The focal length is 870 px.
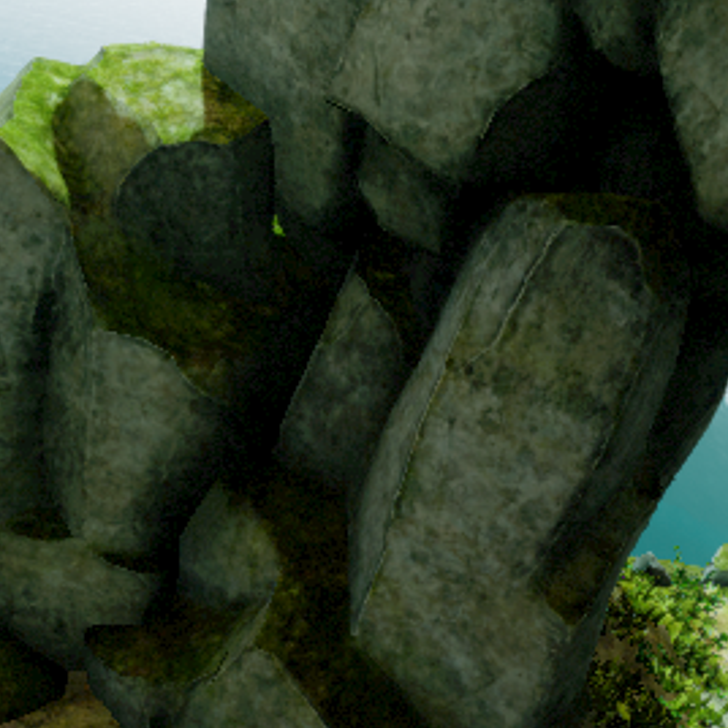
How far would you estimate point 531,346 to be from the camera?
8056mm

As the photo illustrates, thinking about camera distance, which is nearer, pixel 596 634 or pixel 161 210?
pixel 596 634

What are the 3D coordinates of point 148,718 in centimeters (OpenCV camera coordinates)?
(-227, 380, 913)

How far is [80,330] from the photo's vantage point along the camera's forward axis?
9.53 m

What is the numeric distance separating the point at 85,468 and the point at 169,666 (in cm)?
235

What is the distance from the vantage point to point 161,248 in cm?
1013

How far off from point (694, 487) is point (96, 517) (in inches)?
2490

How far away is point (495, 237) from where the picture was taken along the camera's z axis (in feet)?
27.9

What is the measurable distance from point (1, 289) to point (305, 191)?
135 inches

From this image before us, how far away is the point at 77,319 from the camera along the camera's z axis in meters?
9.49

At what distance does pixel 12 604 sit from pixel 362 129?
6743 millimetres

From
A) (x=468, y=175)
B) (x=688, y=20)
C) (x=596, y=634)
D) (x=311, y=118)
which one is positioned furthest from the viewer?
(x=311, y=118)

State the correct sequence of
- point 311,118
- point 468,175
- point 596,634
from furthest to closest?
point 311,118, point 596,634, point 468,175

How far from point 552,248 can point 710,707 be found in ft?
29.3

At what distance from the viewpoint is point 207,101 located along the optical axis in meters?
10.2

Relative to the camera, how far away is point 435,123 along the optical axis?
823 cm

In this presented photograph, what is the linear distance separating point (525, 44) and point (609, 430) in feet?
11.4

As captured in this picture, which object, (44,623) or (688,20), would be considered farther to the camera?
(44,623)

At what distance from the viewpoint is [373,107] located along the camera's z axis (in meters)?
8.60

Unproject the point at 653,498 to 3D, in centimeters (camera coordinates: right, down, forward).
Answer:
(304, 142, 875)

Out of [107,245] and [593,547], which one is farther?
[107,245]

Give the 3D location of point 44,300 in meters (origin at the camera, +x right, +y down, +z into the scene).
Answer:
(-3.28, -0.61, 9.52)

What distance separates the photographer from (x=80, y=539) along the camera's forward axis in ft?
33.1
